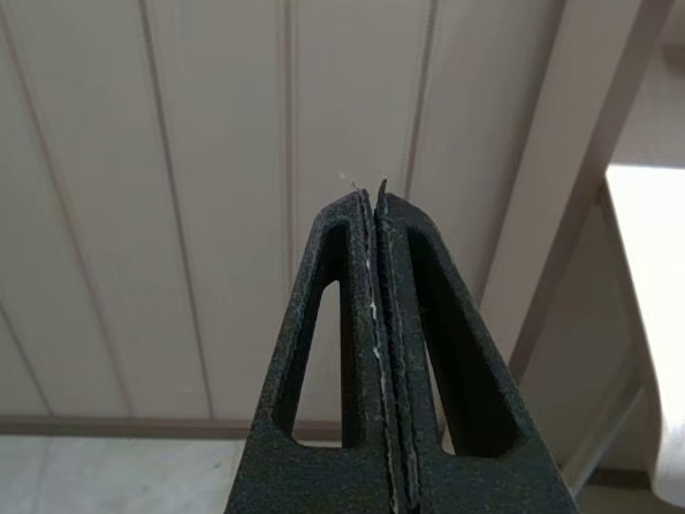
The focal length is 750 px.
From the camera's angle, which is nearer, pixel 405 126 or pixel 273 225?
pixel 405 126

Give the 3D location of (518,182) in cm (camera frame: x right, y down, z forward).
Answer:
(16.4, -7.1, 71.6)

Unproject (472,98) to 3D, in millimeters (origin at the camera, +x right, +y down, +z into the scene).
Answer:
(116, -142, 679)

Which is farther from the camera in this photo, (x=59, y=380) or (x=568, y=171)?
(x=59, y=380)

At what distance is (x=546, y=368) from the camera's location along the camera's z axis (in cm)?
93.4

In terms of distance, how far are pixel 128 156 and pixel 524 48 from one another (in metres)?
0.38

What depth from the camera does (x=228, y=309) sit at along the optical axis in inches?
35.63

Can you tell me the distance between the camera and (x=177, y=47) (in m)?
0.64

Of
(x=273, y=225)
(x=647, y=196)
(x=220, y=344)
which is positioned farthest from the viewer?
(x=220, y=344)

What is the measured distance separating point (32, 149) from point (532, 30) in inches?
18.79

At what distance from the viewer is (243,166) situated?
738 millimetres

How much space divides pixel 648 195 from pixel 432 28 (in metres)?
0.24

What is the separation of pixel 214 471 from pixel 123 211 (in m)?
0.47

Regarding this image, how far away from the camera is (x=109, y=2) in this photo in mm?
609

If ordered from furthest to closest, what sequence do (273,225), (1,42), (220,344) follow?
(220,344), (273,225), (1,42)

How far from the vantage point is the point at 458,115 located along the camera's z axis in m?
0.69

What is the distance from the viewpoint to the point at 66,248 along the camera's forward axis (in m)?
0.82

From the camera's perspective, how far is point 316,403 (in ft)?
3.53

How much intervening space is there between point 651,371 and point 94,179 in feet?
1.82

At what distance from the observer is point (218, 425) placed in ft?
3.60

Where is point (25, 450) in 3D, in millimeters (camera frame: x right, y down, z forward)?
(-468, 285, 1092)

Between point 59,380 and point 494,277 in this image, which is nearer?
point 494,277

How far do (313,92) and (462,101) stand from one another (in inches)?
5.26
